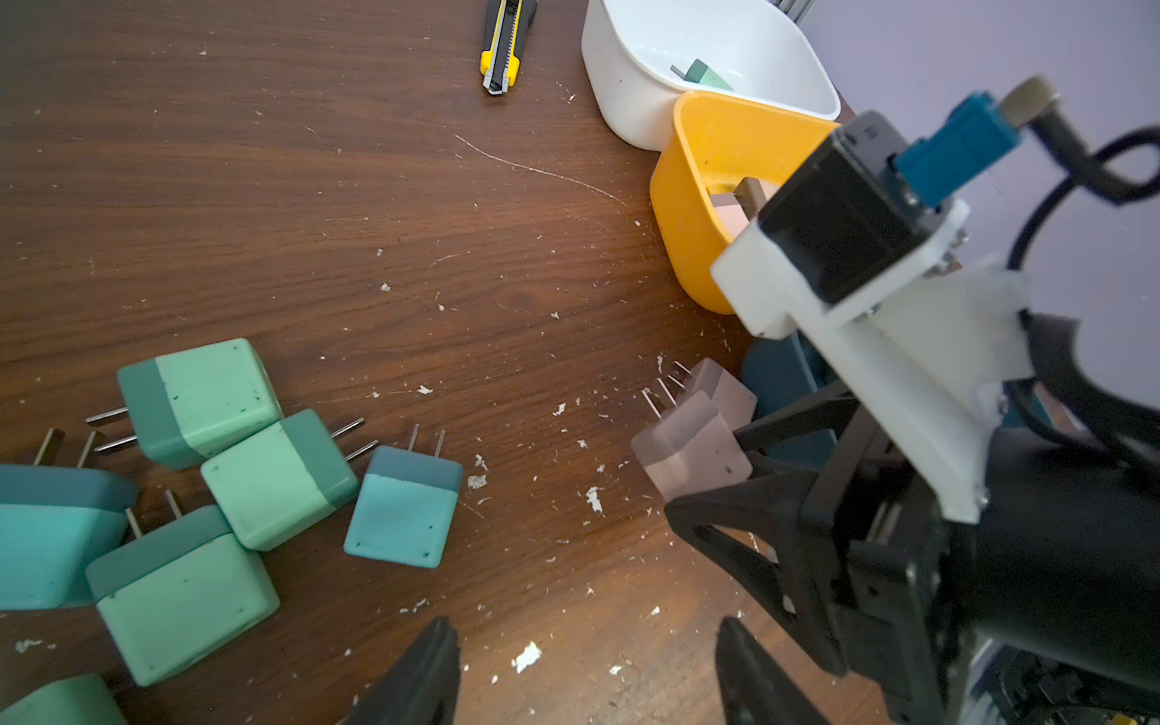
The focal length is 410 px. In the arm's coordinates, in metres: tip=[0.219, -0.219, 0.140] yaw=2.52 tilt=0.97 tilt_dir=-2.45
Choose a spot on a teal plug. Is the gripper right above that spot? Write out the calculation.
Teal plug: at (403, 509)
Where the gripper would land: (493, 616)
Gap right in the picture: about -0.049 m
Gap up in the picture: about 0.040 m
Picture right, in the arm's axes = (cos(yaw), sin(yaw)) = (cos(2.52), sin(2.52)) = (-0.813, 0.582)
Picture up, in the arm's axes = (-sin(yaw), cos(yaw)) = (-0.582, -0.813)
Move = gap right * picture right + gap up * picture up = -0.049 * (-0.813, 0.582) + 0.040 * (-0.582, -0.813) = (0.017, -0.061) m
New position = tip + move = (0.219, -0.219) + (0.017, -0.061) = (0.236, -0.280) m
Distance to move = sqrt(0.017^2 + (-0.061)^2) = 0.063 m
Lined up (within 0.02 m)? 0.063 >= 0.02, so no
